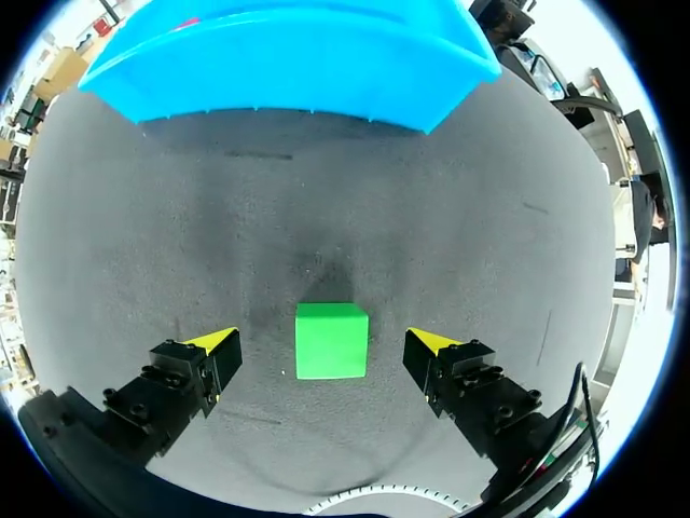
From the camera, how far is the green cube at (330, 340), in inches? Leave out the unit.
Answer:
3.2
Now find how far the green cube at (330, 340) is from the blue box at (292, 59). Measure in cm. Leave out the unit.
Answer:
11.8
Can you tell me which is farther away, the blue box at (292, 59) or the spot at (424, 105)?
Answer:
spot at (424, 105)
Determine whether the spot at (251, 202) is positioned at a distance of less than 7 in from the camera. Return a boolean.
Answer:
True
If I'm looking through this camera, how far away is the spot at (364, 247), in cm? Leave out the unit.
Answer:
11.3
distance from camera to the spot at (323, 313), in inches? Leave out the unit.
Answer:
3.6
